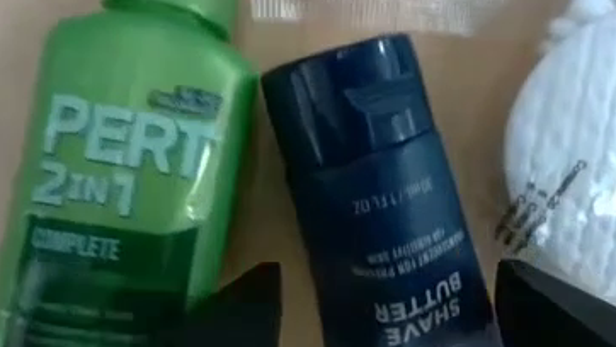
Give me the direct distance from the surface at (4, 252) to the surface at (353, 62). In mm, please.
Straight line: 63 millimetres.

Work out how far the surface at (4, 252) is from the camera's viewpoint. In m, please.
I'd estimate 0.088 metres.

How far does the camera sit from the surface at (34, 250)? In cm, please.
I'd say 8.6 centimetres.

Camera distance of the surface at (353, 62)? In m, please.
The surface at (353, 62) sits about 0.092 metres away.

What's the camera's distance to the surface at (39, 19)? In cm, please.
I'd estimate 11.4 centimetres.

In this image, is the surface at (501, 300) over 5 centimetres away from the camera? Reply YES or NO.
YES

